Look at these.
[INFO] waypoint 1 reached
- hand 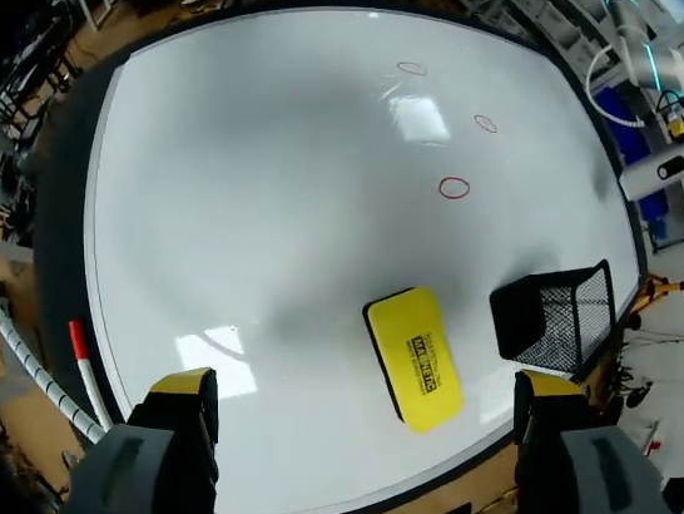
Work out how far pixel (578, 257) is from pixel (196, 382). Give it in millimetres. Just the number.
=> 415
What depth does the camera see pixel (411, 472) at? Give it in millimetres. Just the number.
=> 180
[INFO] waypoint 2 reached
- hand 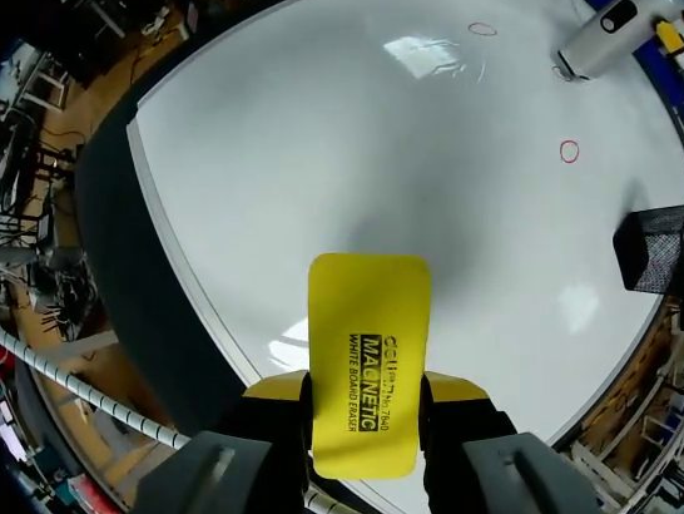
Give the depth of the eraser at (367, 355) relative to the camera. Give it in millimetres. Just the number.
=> 92
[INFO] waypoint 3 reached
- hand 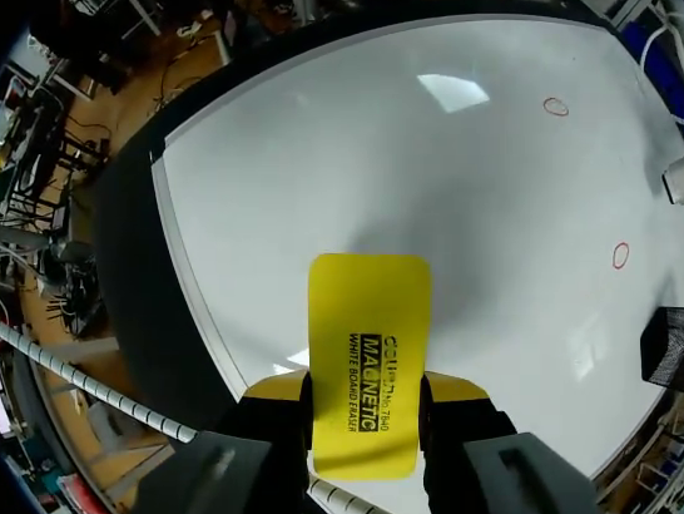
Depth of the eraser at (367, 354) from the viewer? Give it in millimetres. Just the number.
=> 90
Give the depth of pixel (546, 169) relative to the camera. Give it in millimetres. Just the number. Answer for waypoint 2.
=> 172
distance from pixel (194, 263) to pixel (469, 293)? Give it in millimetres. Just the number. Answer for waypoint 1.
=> 231
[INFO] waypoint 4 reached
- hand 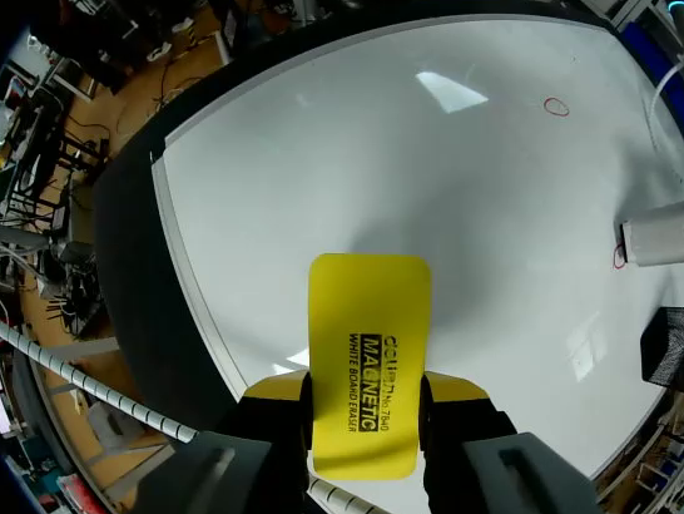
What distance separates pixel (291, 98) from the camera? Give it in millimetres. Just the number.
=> 193
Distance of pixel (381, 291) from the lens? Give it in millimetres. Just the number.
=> 94
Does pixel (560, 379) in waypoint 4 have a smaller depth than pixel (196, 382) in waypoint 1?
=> No.
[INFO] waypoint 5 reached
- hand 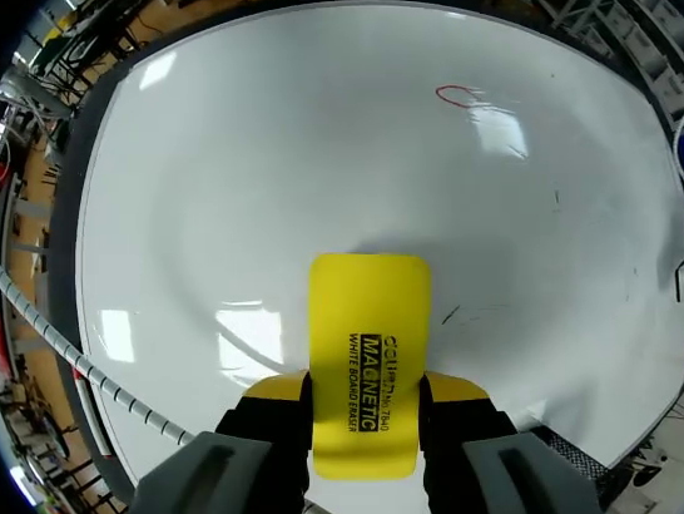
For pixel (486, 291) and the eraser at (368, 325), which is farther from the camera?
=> pixel (486, 291)
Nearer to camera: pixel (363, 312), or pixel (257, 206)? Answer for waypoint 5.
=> pixel (363, 312)
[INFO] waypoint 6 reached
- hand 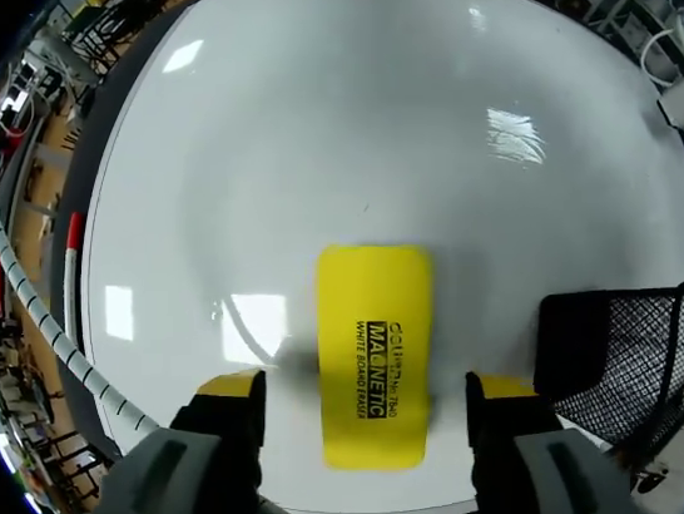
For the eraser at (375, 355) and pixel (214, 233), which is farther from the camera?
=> pixel (214, 233)
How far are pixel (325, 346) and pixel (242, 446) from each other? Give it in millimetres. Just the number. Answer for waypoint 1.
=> 115
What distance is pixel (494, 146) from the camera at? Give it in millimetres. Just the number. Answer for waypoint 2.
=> 175
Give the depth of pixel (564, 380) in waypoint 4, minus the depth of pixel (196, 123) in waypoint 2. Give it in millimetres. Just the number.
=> -48
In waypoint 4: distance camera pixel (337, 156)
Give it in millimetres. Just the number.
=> 182
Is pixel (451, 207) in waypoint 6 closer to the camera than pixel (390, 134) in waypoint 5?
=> Yes.
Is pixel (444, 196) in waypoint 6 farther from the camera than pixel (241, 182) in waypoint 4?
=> No.
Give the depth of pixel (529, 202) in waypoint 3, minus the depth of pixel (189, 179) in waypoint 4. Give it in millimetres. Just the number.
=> -33
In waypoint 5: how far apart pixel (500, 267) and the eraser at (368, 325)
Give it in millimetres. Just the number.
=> 108
